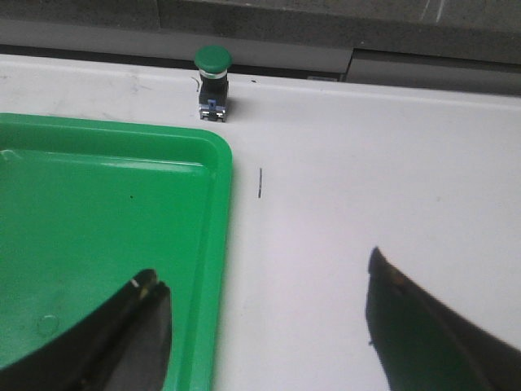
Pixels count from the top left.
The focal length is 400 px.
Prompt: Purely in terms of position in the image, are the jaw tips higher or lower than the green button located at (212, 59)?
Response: lower

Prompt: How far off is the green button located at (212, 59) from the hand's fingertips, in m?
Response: 0.333

